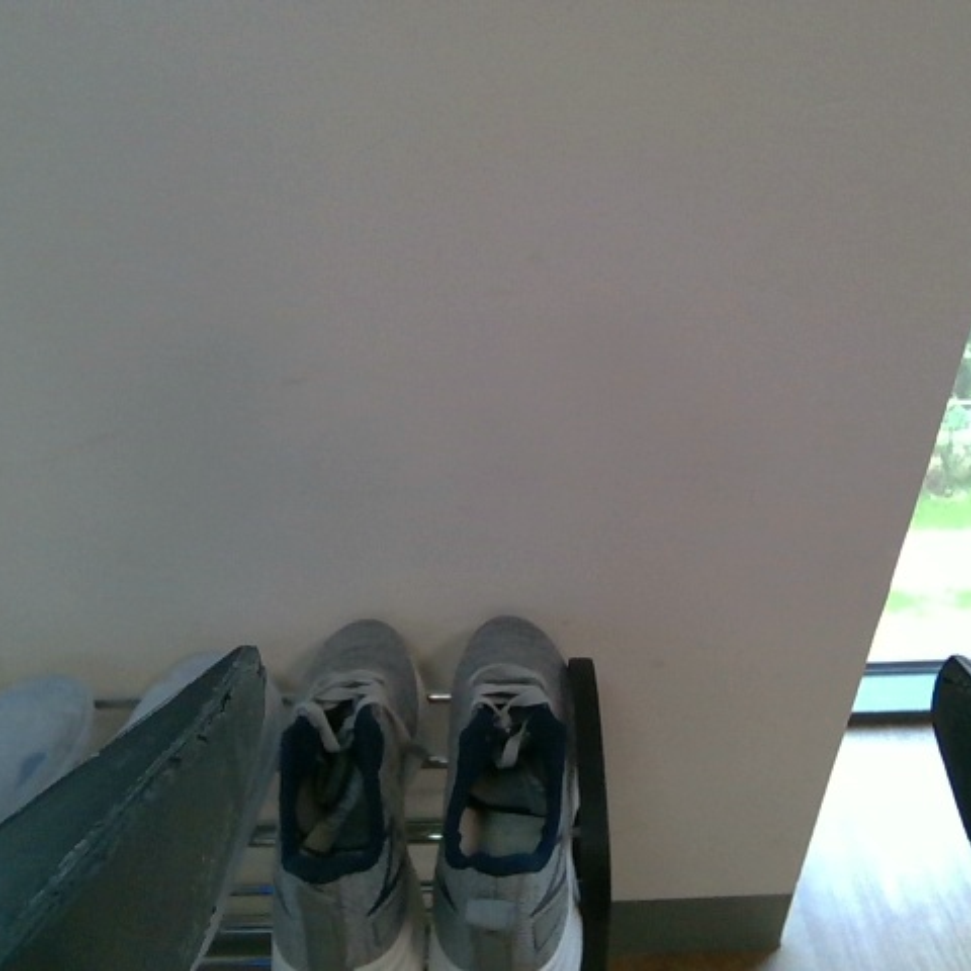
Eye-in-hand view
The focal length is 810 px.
how far left or right do the fingers have to go to be in line with the sneaker near (504, 870)
Give it in millimeters. Roughly is fine. Leave out the unit. Positive means right. -> -25
My camera shows the sneaker near (504, 870); should I move up or down in this frame to point straight at it? -> down
Guess how far the sneaker near (504, 870) is from the lens. Give it in millimeters. Roughly is fine. Leave out the unit. -> 440
